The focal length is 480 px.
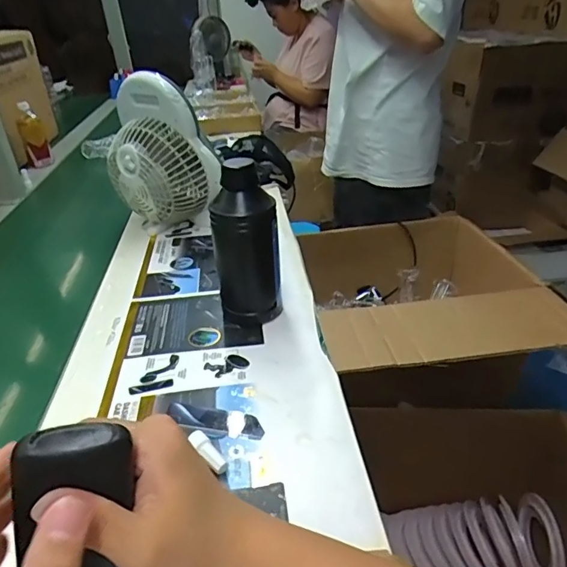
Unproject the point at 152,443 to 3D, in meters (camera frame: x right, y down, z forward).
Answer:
(-0.074, 0.090, 0.271)

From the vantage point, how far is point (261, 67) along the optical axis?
221.9 cm

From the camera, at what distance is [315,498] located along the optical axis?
44.1 cm

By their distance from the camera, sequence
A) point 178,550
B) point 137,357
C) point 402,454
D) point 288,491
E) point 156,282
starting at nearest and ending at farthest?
point 178,550
point 288,491
point 137,357
point 156,282
point 402,454

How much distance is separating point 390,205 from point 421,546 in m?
0.842

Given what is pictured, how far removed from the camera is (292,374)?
0.589 metres

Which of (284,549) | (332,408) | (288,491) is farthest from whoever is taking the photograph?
(332,408)

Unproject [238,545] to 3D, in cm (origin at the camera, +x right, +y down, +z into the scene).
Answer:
(-2.6, 15.2, 27.9)

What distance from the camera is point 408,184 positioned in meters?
1.240

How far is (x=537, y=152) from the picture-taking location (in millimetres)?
1983

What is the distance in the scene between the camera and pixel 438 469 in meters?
1.111

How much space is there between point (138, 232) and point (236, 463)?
2.087ft

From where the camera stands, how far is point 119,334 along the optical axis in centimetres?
66.9

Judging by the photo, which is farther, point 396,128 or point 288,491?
point 396,128

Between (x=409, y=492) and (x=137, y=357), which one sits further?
(x=409, y=492)

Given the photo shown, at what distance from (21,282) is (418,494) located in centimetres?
115.8

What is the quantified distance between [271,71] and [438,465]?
5.908 ft

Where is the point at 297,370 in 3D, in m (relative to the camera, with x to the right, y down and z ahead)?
(0.017, 0.108, 0.593)

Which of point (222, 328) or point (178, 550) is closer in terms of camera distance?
point (178, 550)

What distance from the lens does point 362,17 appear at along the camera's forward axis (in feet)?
3.483

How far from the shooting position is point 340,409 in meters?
0.527

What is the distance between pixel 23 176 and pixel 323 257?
2.696 ft

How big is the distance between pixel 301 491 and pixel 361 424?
0.658m
